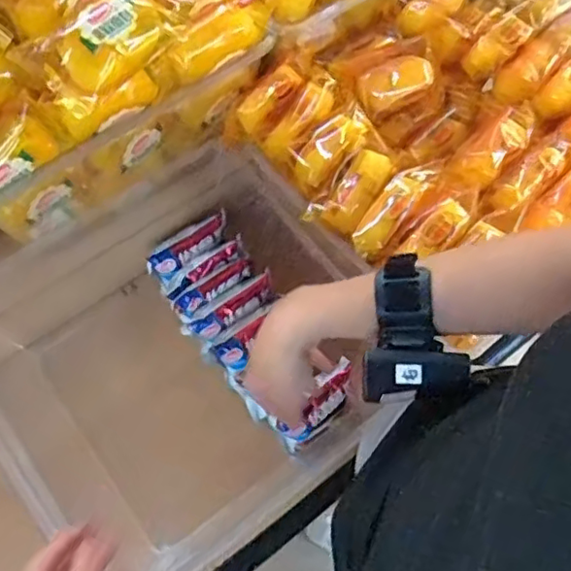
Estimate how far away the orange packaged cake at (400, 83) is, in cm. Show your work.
Opposite edges: (360, 101), (432, 65)
Real span ≈ 7.8 cm
Span in pixels = sqrt((432 - 360)^2 + (101 - 65)^2) = 80 px
Focal length ≈ 600 px
Depth = focal length * real span / span in pixels = 600 * 7.8 / 80 = 58.5 cm
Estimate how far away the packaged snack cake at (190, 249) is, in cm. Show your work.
Opposite edges: (148, 273), (225, 213)
Real span ≈ 10.2 cm
Span in pixels = sqrt((225 - 148)^2 + (273 - 213)^2) = 98 px
Depth = focal length * real span / span in pixels = 600 * 10.2 / 98 = 62.4 cm
